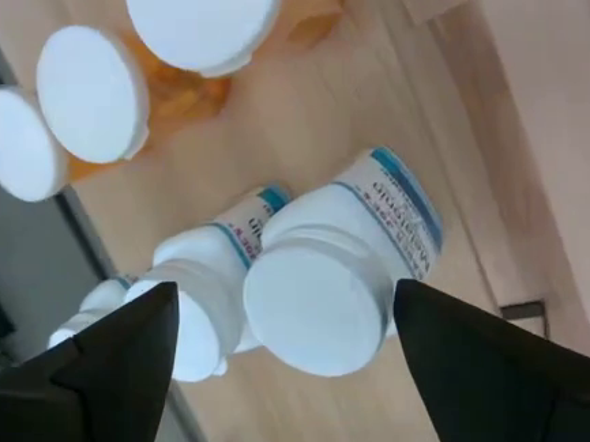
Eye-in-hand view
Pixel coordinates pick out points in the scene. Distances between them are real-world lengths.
The straight-line distance between the spot at (290, 323) and the spot at (266, 200) is 7 centimetres.
The straight-line distance between the spot at (282, 182) and the spot at (48, 272) is 188 centimetres.
The straight-line distance between the spot at (239, 15) and the spot at (585, 246) is 28 centimetres.
Relative to the camera, the spot at (585, 246) is deeper than the spot at (266, 200) by 11 centimetres.
Out of the spot at (290, 323) and the spot at (48, 272), the one further from the camera is the spot at (48, 272).
